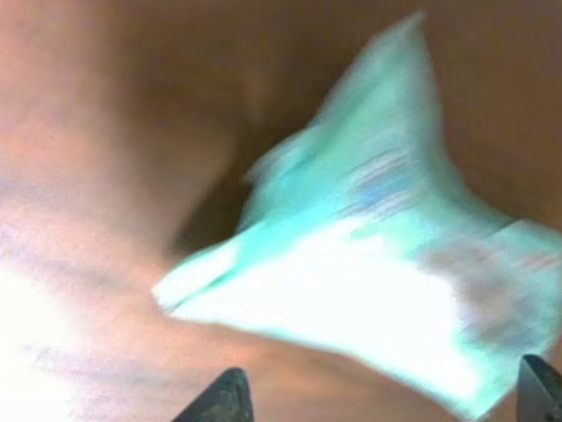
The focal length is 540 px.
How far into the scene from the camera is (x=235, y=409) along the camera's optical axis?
0.278 feet

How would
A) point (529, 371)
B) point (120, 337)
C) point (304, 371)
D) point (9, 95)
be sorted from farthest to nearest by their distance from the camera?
point (304, 371), point (120, 337), point (9, 95), point (529, 371)

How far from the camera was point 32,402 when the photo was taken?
0.15 m

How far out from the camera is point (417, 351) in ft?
0.51

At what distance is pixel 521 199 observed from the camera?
188 mm

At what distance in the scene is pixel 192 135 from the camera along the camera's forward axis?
14.7 centimetres

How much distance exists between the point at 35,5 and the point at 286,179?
6.7 centimetres

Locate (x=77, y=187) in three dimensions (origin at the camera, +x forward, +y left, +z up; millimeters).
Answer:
(141, 48, 6)

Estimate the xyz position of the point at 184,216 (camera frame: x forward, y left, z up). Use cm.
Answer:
(15.1, 2.5, -0.1)

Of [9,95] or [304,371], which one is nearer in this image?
[9,95]

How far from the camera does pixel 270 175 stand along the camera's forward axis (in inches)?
5.74

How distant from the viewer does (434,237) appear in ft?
0.47

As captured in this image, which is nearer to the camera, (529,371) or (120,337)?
(529,371)

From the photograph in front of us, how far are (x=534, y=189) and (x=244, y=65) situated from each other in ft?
0.38

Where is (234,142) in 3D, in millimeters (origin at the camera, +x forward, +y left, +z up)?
(150, 12, 18)

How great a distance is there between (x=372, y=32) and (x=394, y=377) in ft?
0.39

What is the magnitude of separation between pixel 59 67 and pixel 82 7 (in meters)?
0.01

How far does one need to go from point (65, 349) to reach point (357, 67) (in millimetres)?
109

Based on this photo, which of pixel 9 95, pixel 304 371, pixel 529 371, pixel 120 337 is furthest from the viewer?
pixel 304 371

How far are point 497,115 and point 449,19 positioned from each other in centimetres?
3.8

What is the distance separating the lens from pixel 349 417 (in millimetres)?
186

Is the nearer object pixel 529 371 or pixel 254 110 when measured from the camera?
pixel 529 371

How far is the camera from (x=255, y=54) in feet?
0.48
